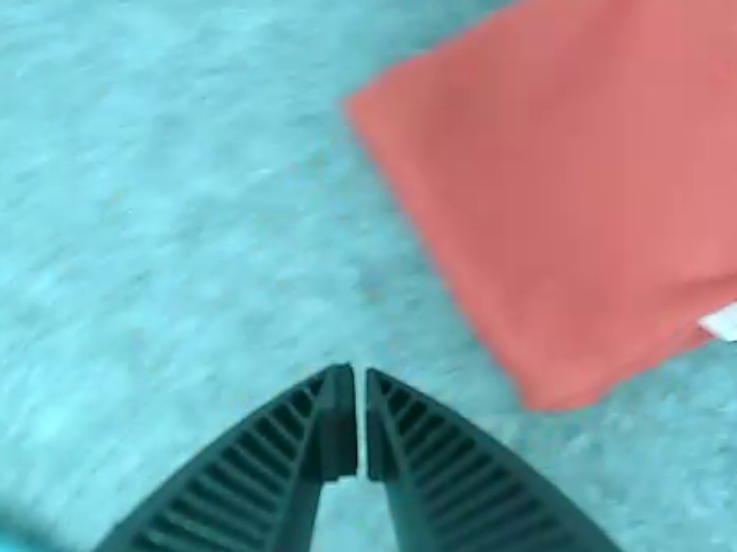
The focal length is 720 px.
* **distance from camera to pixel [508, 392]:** 28.6 cm
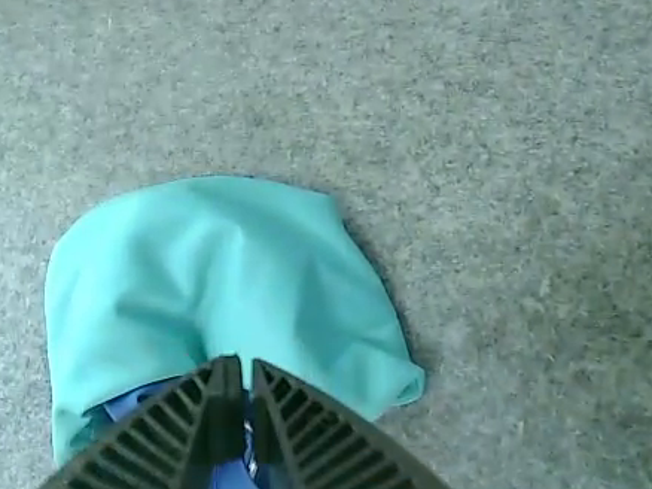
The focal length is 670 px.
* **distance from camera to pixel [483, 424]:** 31.8 cm
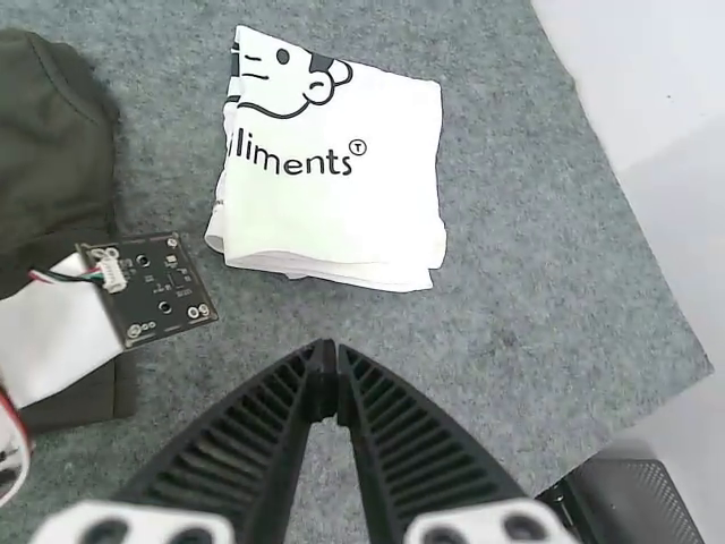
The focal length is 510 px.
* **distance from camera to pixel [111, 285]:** 17.4 cm
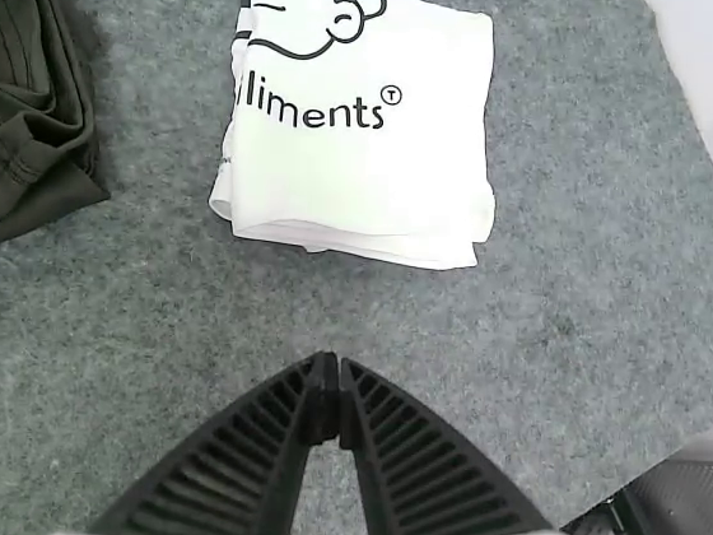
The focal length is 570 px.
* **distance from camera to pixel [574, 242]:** 37.4 cm
